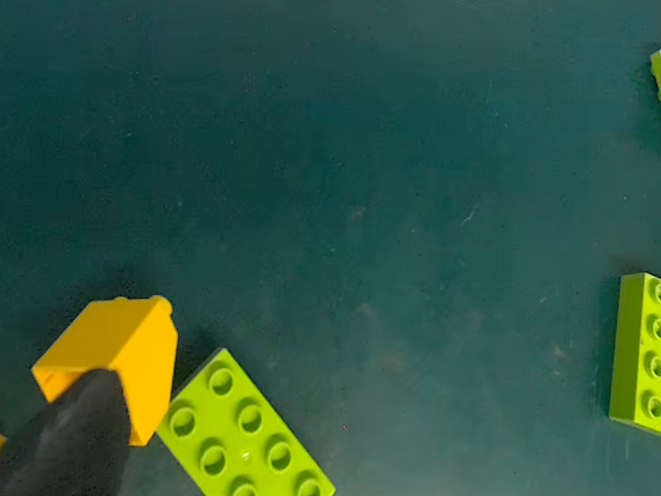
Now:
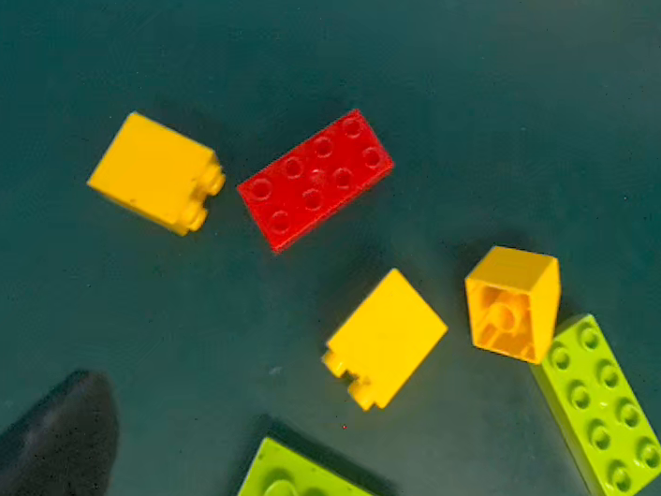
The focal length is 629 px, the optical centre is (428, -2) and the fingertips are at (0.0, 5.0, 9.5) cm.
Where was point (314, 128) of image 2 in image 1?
out of view
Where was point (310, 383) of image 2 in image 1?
out of view
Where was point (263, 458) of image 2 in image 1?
out of view
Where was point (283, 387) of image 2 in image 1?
out of view
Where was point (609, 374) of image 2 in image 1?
[250, 415]
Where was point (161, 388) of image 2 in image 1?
out of view
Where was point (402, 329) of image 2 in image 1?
out of view
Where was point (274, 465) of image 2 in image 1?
out of view
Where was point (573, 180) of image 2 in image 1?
[203, 181]
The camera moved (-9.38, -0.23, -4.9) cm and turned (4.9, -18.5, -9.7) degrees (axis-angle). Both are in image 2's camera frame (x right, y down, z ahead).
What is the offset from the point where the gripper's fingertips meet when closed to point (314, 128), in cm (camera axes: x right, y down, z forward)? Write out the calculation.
In image 1: out of view, so can't triangulate
Estimated depth ≈ 30.4 cm
Right of the camera ≈ -5.5 cm
Down from the camera ≈ 5.9 cm
From the fingertips = (right, down, depth) - fingertips = (-5.5, 5.9, 30.4) - (0.0, 5.0, 9.5) = (-5.5, 0.9, 20.9) cm
Is that point where the fingertips would close? no
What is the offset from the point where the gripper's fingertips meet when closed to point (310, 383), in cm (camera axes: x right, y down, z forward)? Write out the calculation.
In image 1: out of view, so can't triangulate
Estimated depth ≈ 26.3 cm
Right of the camera ≈ -4.9 cm
Down from the camera ≈ 15.0 cm
From the fingertips = (right, down, depth) - fingertips = (-4.9, 15.0, 26.3) - (0.0, 5.0, 9.5) = (-4.9, 10.0, 16.8) cm
Is that point where the fingertips would close? no
